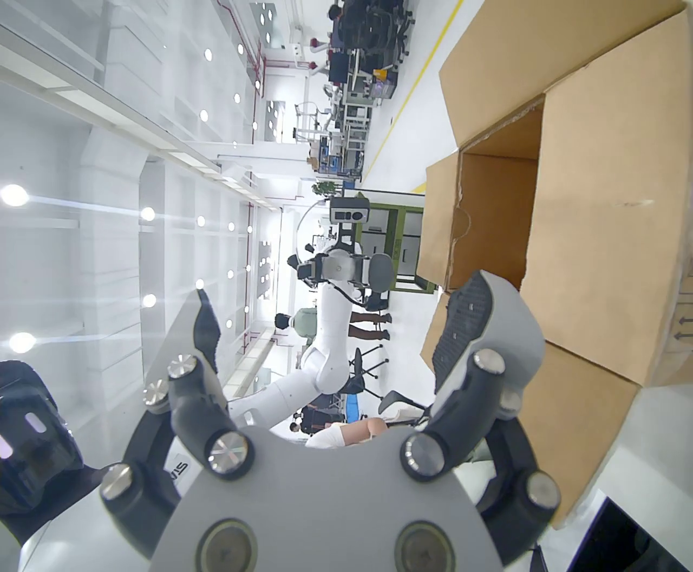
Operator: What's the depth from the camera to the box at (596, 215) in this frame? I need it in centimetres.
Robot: 17.8
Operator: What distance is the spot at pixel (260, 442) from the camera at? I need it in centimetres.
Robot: 6.1
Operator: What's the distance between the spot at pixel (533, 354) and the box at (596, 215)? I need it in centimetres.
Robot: 18.4
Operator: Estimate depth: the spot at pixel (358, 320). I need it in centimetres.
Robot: 338.6
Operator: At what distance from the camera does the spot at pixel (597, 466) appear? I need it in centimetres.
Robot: 15.6
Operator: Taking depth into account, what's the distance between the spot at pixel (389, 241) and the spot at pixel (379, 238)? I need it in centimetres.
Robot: 14.3
